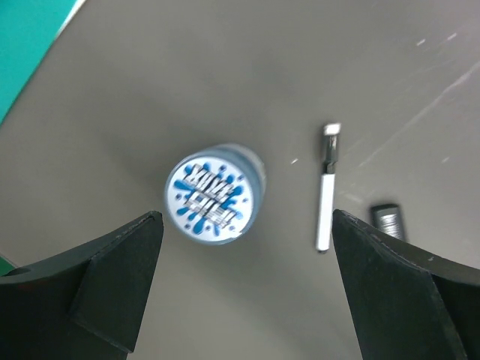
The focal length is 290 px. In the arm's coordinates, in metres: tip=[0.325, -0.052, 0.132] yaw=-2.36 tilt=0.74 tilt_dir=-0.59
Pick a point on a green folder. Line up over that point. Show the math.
Green folder: pixel (31, 22)
Where the gripper would land: (259, 199)
Offset right in the image: about -0.211 m
Offset up in the image: about 0.143 m
Image right, in the arm's axes = (cos(yaw), sin(yaw)) = (cos(-2.36), sin(-2.36)) = (-0.710, -0.704)
Image up, in the arm's axes = (-sin(yaw), cos(yaw)) = (0.704, -0.710)
Move = offset right * image right + offset up * image up = -0.211 * (-0.710, -0.704) + 0.143 * (0.704, -0.710) = (0.250, 0.047) m
New position = tip + move = (0.325, -0.052) + (0.250, 0.047) = (0.575, -0.005) m
Distance to move = sqrt(0.250^2 + 0.047^2) = 0.254 m
Lined up before the move (within 0.02 m)? 0.254 >= 0.02, so no
